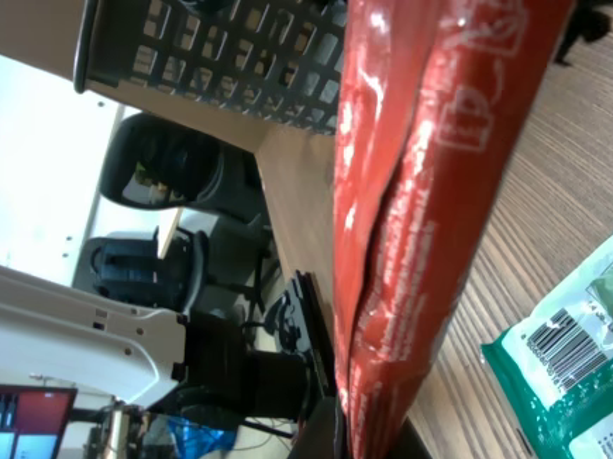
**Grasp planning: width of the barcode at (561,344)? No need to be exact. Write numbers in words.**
twenty-nine millimetres

